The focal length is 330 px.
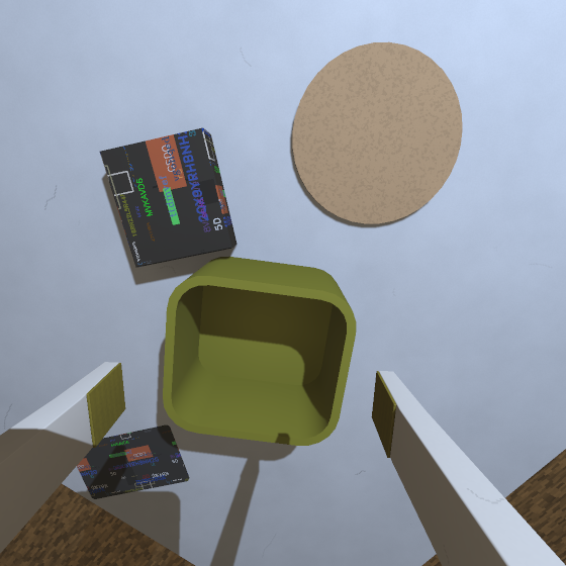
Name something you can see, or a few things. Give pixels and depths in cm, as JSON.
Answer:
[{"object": "coaster", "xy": [377, 132], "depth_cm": 20.1}, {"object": "bin", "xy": [258, 352], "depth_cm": 23.9}, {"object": "card", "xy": [132, 463], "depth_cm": 26.8}, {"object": "box", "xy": [170, 197], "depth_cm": 19.6}]

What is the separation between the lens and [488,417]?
25.2 centimetres

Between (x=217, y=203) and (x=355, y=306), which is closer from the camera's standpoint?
(x=217, y=203)

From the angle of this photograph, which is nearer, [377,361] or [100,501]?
[377,361]

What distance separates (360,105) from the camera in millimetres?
198

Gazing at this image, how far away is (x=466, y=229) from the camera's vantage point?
8.59 inches

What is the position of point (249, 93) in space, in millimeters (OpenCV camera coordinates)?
(-21, -115, 201)

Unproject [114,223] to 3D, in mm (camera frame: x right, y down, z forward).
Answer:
(-113, -40, 222)

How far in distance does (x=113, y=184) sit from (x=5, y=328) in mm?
146

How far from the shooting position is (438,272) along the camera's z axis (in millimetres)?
226

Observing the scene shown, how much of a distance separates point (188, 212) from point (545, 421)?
0.982 feet

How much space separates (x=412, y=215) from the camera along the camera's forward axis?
0.217m

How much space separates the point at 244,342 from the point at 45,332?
5.72 inches

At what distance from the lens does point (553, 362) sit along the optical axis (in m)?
0.240

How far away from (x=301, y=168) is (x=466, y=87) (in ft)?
0.354

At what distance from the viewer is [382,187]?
0.209 m

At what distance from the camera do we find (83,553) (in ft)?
4.659
